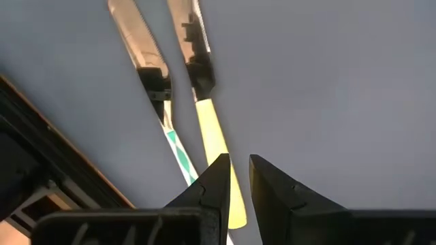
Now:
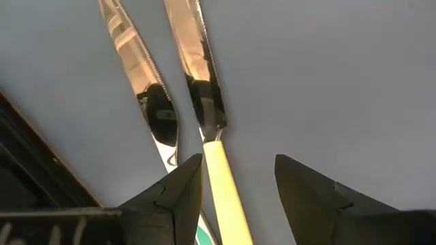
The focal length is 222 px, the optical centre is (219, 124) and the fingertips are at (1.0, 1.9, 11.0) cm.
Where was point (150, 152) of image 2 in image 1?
[146, 116]
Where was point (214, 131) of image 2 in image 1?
[205, 91]
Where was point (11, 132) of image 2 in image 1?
[5, 102]
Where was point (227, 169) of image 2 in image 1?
[217, 124]
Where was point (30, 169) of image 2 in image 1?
[28, 138]
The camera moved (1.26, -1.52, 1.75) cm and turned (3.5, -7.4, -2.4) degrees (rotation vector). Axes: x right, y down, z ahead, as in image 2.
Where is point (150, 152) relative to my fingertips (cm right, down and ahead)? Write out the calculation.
In image 1: (146, 116)
Lens distortion: small
Without the rotation = (146, 116) rotated by (-3.5, 7.4, 2.4) degrees = (177, 127)
Parallax in x = 177 - 150 = 27 px
Pixels from centre = 177 - 219 = -42 px
Depth = (focal length · move right - pixels from centre · move ahead) / parallax = (222 · 1.26 - (-42) · 1.75) / 27 = (279.72 - (-73.5)) / 27 = 353.22 / 27 = 13.1 cm
Right of the camera = (x - centre x) · depth / focal length = (150 - 219) · 13.1 / 222 = -4.1 cm
Down from the camera = (y - centre y) · depth / focal length = (152 - 124) · 13.1 / 222 = 1.7 cm
Offset = (right, down, depth) - fingertips = (-4.1, 1.7, 13.1) - (1.0, 1.9, 11.0) = (-5.1, -0.2, 2.1) cm
Is that point where the fingertips would close? no
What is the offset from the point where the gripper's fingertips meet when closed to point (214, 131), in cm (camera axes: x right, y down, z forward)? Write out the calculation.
In image 1: (205, 91)
Lens distortion: small
Without the rotation = (205, 91) rotated by (-3.5, 7.4, 2.4) degrees = (235, 105)
Parallax in y = 105 - 131 = -26 px
Pixels from centre = 105 - 124 = -19 px
Depth = (focal length · move down - pixels from centre · move ahead) / parallax = (222 · (-1.52) - (-19) · 1.75) / (-26) = (-337.44 - (-33.25)) / (-26) = -304.19 / (-26) = 11.7 cm
Right of the camera = (x - centre x) · depth / focal length = (214 - 219) · 11.7 / 222 = -0.3 cm
Down from the camera = (y - centre y) · depth / focal length = (131 - 124) · 11.7 / 222 = 0.4 cm
Offset = (right, down, depth) - fingertips = (-0.3, 0.4, 11.7) - (1.0, 1.9, 11.0) = (-1.3, -1.5, 0.7) cm
Is that point where the fingertips would close? maybe
